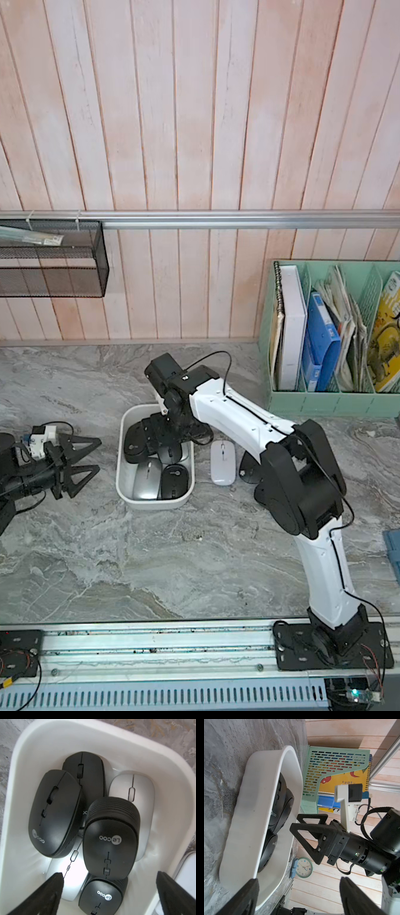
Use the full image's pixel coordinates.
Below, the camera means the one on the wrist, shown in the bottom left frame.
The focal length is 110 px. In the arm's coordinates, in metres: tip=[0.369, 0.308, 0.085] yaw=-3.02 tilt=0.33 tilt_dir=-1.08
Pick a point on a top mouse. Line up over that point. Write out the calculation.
Top mouse: at (110, 837)
Going straight down, the gripper lands at: (113, 864)
Gap right in the image ~ -0.002 m
Gap up in the image ~ 0.030 m
Image right, in the arm's axes = (cos(yaw), sin(yaw)) = (cos(-3.02), sin(-3.02)) = (-0.993, -0.121)
Image up, in the arm's axes = (-sin(yaw), cos(yaw)) = (0.121, -0.993)
Move = gap right * image right + gap up * image up = -0.002 * (-0.993, -0.121) + 0.030 * (0.121, -0.993) = (0.006, -0.030) m
Goal = tip + move = (0.369, 0.308) + (0.006, -0.030) = (0.375, 0.278) m
Distance to move = sqrt(0.006**2 + (-0.030)**2) = 0.031 m
Lined up to begin with (within 0.02 m)? 0.031 >= 0.02, so no
